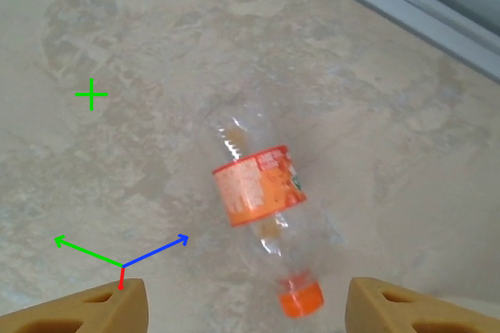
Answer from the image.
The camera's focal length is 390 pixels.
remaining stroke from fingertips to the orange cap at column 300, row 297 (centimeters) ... 12.4
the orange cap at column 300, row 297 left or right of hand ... right
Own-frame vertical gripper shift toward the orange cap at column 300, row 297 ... down
